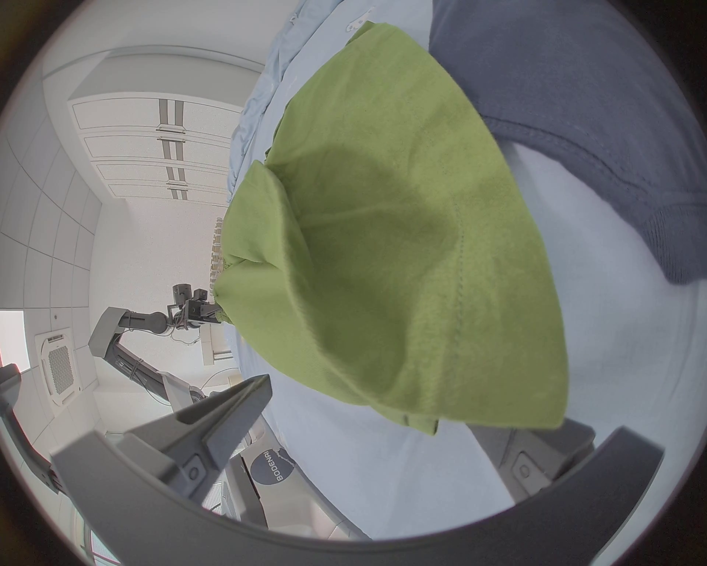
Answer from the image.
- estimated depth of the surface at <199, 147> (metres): 1.064
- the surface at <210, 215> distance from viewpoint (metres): 2.084
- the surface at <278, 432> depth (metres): 0.241
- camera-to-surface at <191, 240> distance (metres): 2.063
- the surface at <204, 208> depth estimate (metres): 1.952
